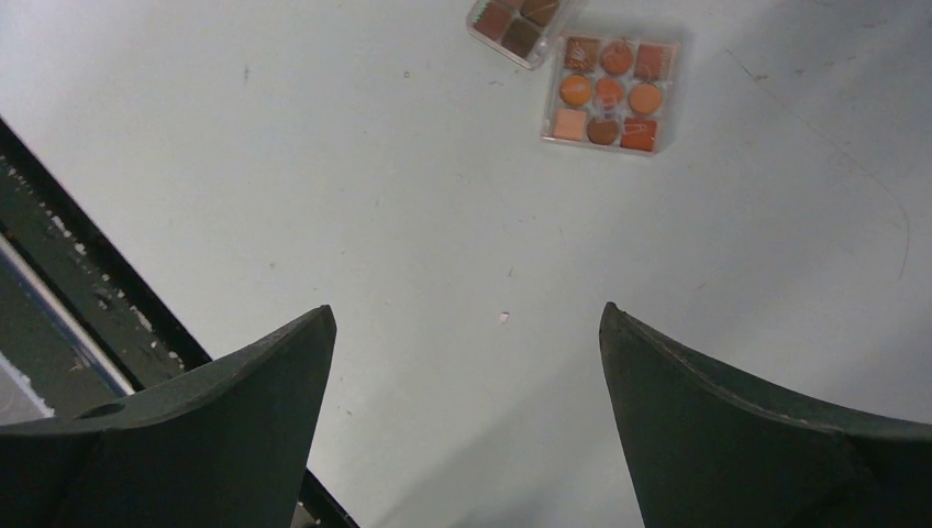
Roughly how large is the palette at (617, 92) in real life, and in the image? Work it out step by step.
Physical size ≈ 7.1 cm
Opposite edges: (552, 84), (670, 100)
Size in the image = √((670 − 552)² + (100 − 84)²) = 119 px
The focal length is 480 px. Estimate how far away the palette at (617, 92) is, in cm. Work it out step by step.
Distance from the camera = focal length × physical size ÷ size in the image = 480 × 7.1 ÷ 119 = 28.6 cm
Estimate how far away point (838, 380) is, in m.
0.281
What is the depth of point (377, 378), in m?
0.331
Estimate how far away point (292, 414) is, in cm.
11.3
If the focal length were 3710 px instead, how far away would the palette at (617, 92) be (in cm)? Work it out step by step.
Distance from the camera = focal length × physical size ÷ size in the image = 3710 × 7.1 ÷ 119 = 221.4 cm
